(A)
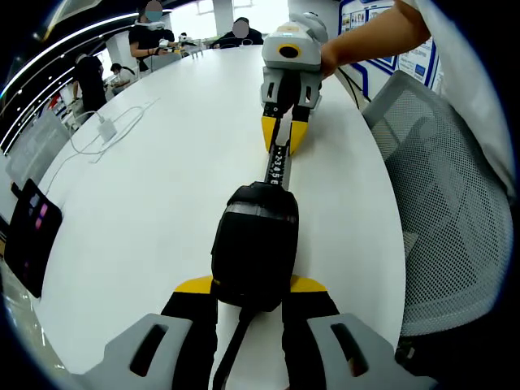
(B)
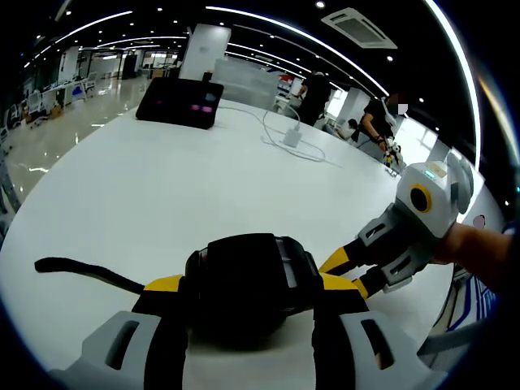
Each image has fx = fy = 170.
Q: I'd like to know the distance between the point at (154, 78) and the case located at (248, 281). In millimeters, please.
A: 571 mm
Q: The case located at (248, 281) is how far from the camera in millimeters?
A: 75 mm
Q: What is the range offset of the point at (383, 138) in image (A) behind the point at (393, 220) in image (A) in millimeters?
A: 102 mm
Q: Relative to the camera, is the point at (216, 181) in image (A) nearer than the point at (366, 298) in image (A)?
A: no
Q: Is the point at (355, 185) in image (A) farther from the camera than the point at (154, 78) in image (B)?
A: no
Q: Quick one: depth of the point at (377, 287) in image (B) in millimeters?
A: 118 mm
